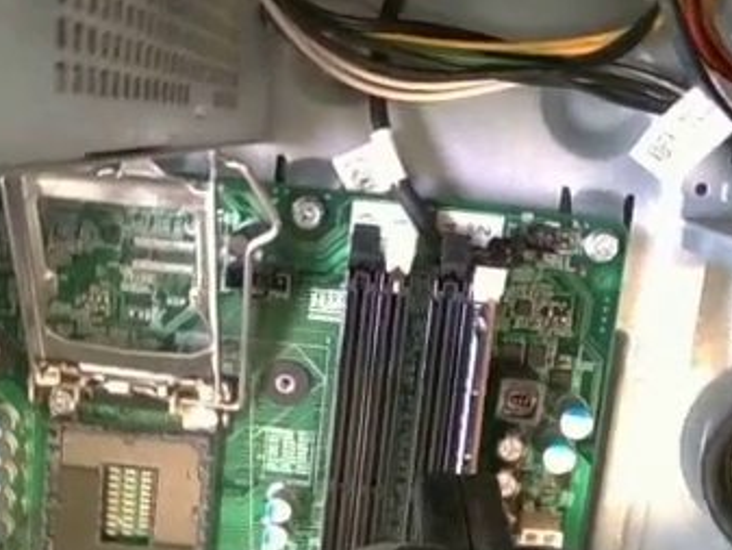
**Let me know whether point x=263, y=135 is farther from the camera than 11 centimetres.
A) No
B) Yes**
B

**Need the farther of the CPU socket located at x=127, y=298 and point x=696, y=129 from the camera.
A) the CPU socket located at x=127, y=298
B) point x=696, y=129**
A

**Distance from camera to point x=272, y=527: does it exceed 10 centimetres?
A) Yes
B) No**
A

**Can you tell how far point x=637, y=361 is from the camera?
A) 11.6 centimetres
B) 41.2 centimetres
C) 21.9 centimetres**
C

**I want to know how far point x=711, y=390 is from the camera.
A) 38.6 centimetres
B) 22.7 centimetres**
B

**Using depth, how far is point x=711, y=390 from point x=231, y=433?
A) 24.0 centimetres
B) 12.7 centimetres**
B

